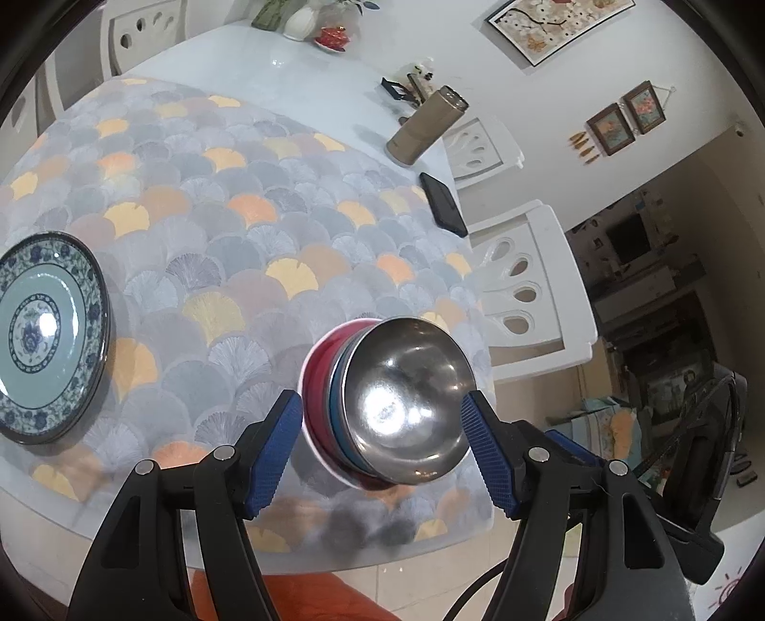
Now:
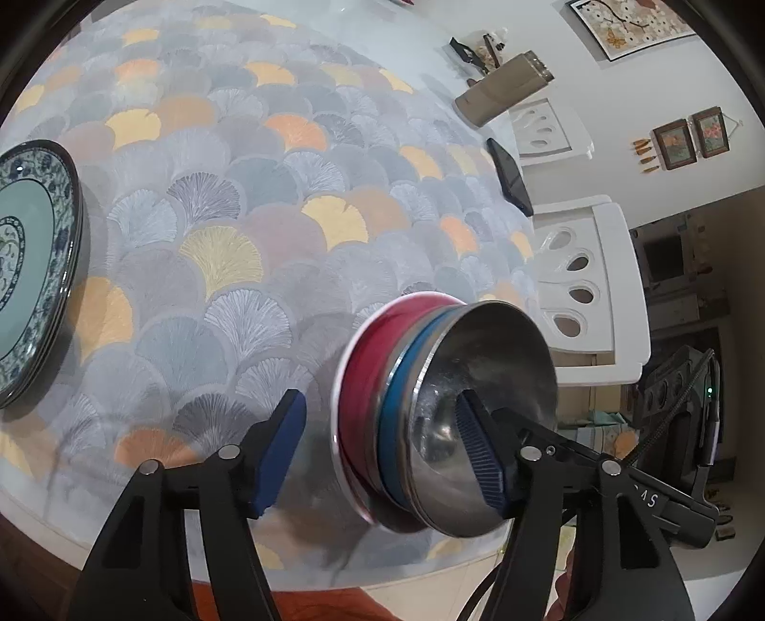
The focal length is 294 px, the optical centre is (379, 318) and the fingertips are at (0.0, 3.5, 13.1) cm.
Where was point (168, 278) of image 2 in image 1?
[177, 333]
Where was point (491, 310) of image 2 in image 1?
[397, 325]
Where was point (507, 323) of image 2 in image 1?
[416, 334]
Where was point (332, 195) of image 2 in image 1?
[286, 257]
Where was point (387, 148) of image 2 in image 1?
[326, 207]
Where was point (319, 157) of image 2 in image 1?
[272, 228]
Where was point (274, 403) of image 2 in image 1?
[267, 411]
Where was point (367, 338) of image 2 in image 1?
[317, 360]
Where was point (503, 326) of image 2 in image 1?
[413, 333]
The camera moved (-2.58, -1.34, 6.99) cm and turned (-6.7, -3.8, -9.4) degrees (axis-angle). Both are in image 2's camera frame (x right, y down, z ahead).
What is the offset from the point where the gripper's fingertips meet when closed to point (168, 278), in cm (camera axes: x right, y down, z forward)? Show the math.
In image 1: (177, 333)
Lens distortion: too large to triangulate
Depth by eye ≈ 13.9 cm
Right of the camera ≈ -12.4 cm
Down from the camera ≈ -2.4 cm
Offset = (right, down, depth) - fingertips = (-12.4, -2.4, 13.9) - (0.0, 3.5, 13.1) = (-12.4, -5.9, 0.8) cm
Would closing now pinch that exact spot? no
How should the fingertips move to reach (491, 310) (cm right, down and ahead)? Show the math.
In image 1: (397, 325)
Lens distortion: too large to triangulate
Depth by eye ≈ 14.1 cm
Right of the camera ≈ 5.7 cm
Down from the camera ≈ -0.4 cm
Offset = (right, down, depth) - fingertips = (5.7, -0.4, 14.1) - (0.0, 3.5, 13.1) = (5.7, -3.9, 1.0) cm
Would closing now pinch that exact spot? no
